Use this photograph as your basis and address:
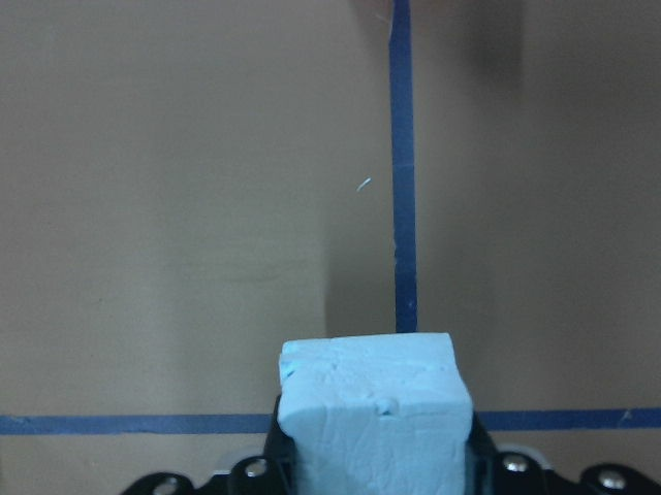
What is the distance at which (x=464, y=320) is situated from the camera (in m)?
0.22

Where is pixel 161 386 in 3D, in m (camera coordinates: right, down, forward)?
(-0.085, 0.069, 0.235)

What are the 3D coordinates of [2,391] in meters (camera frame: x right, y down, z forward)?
(-0.167, 0.073, 0.239)

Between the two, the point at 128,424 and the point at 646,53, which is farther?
the point at 128,424

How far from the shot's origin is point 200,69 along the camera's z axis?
21.7 cm

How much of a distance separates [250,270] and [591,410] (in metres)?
0.17

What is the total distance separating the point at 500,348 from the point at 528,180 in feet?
0.26

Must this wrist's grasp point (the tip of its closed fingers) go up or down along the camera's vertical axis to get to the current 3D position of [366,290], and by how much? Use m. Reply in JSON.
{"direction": "up", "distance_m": 0.038}

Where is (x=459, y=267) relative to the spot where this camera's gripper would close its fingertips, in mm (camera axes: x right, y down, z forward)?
(45, -49, 60)

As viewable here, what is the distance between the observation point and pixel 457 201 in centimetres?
21.7

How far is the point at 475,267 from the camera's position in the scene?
220 millimetres

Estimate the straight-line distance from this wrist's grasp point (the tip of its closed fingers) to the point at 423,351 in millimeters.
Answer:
29

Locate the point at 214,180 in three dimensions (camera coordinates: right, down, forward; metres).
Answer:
(-0.056, -0.031, 0.222)

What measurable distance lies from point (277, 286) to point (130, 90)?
0.11 m

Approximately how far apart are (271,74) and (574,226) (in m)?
0.15

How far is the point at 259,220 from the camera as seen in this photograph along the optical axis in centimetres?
22.3

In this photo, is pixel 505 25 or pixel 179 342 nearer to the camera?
pixel 505 25

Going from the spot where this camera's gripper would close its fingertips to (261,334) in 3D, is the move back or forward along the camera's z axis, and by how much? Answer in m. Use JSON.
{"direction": "forward", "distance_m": 0.069}

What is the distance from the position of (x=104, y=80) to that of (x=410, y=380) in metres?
0.19

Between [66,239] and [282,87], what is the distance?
12.6 cm

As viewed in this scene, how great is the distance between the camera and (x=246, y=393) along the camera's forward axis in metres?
0.23

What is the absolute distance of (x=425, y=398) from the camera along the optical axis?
136mm

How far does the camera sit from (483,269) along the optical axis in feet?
0.72

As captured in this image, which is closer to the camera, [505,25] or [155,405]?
[505,25]

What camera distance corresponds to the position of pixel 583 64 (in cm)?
20.8
